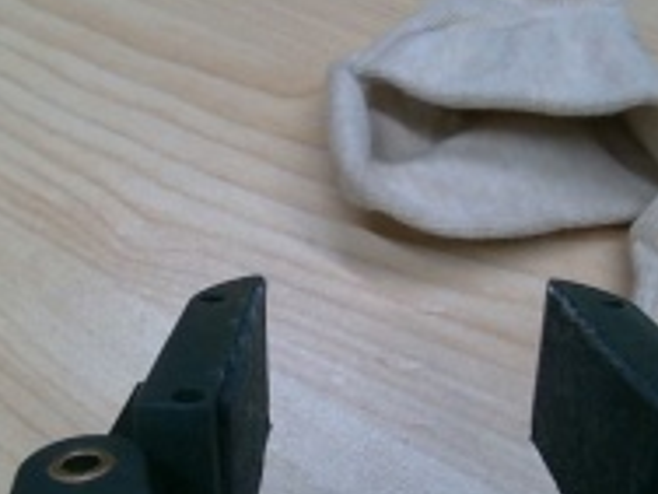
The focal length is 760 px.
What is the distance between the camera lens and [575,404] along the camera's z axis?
0.09 metres

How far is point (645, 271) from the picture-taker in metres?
0.17

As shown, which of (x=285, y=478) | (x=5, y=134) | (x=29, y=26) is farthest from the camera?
(x=29, y=26)

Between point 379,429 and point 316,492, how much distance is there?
1.7 cm

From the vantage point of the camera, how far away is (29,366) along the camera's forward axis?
0.15 m

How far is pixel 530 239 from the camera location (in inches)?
6.88

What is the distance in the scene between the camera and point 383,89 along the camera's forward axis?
0.589ft

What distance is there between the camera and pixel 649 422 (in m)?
0.07

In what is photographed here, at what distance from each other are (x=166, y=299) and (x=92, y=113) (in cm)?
6.5

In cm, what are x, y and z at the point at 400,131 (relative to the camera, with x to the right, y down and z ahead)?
(1.7, -2.7, 18.1)

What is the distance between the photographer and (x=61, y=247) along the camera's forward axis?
6.64 inches

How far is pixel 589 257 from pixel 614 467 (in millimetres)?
100

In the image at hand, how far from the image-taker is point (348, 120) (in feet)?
0.55

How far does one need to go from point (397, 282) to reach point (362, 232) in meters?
0.02

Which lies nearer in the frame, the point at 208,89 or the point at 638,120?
the point at 638,120

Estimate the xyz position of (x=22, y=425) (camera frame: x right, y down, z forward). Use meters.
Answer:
(-0.057, 0.033, 0.140)

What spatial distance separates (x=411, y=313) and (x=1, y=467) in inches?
3.32

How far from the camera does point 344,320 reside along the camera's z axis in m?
0.16

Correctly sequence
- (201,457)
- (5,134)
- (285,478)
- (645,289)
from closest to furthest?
(201,457), (285,478), (645,289), (5,134)

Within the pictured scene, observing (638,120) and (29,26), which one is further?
(29,26)

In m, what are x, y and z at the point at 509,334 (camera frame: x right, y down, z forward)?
(0.038, 0.018, 0.157)

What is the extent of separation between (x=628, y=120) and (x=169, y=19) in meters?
0.13

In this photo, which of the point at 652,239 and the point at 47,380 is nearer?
the point at 47,380
